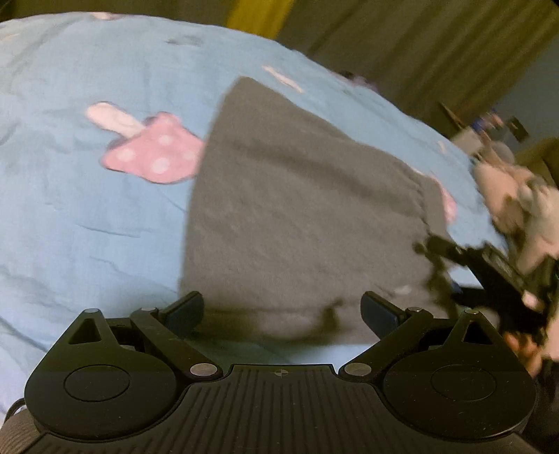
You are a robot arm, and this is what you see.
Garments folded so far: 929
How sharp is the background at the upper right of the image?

The background at the upper right appears blurred and out of focus.

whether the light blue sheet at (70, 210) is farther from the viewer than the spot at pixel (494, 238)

No.

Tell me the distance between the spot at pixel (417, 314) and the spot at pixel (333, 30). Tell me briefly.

About 1.304 m apart.

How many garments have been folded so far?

929 garments

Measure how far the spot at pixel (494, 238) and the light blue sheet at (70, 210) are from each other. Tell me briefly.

roughly 0.842 m

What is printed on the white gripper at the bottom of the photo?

The gripper is black, not white.

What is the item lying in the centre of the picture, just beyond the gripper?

A folded piece of grey fabric

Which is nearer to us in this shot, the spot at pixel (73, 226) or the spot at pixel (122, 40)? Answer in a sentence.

The closer one is the spot at pixel (73, 226).

